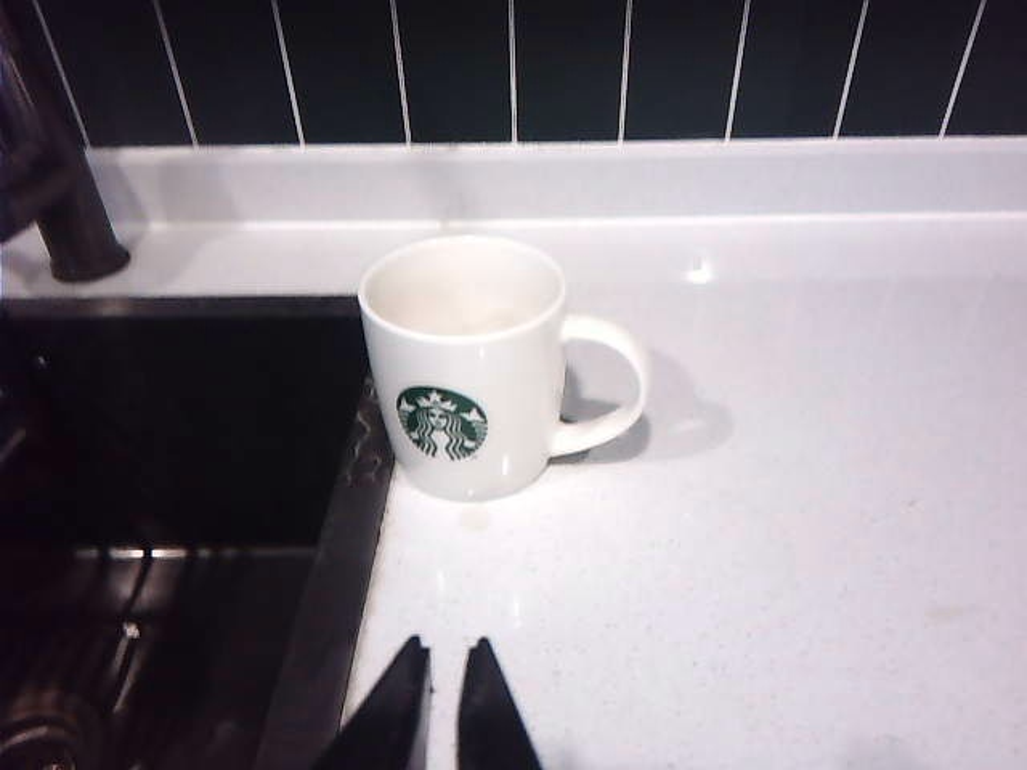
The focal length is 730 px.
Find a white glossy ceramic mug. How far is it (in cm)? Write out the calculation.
Location: (490, 445)
Opposite edges: (378, 391), (618, 325)
Apparent span = √((618 - 378)² + (391 - 325)²) = 249 px
Physical span ≈ 10.4 cm
Distance = focal length · physical span / apparent span = 730 · 10.4 / 249 = 30.5 cm
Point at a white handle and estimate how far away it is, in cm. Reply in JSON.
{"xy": [575, 437], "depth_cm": 33.3}
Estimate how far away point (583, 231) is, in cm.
54.5
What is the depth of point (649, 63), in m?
0.50
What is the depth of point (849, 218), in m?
0.55
